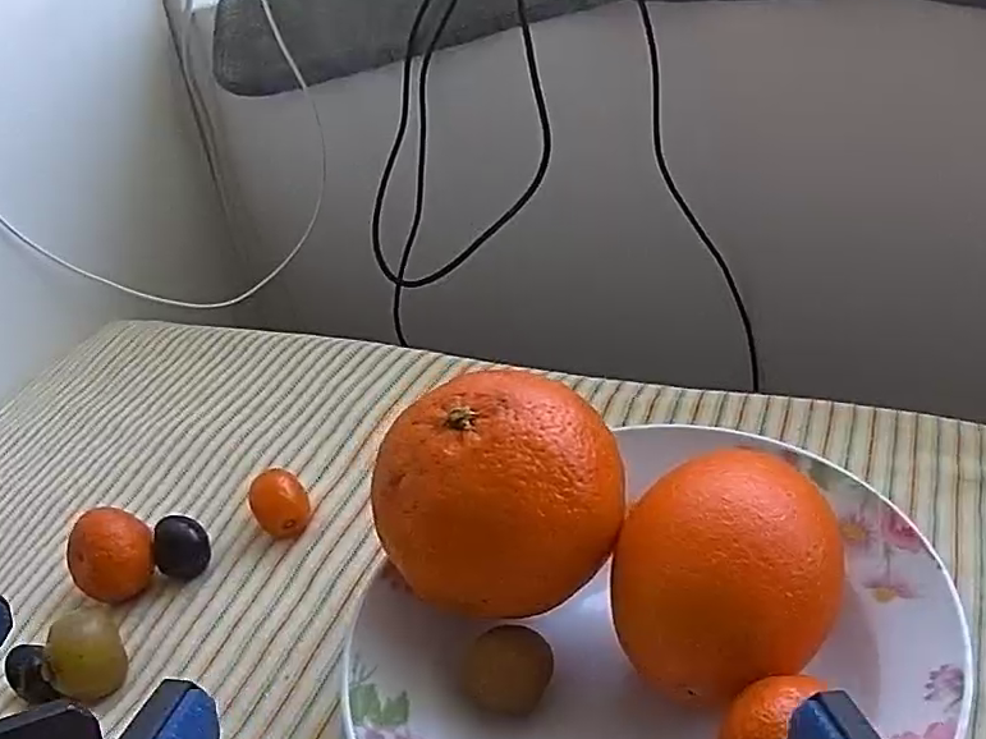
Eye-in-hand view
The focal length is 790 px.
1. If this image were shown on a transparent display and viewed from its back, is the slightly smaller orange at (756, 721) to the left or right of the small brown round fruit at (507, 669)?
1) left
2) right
1
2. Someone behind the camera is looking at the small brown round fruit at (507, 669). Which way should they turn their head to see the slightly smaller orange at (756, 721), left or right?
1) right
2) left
1
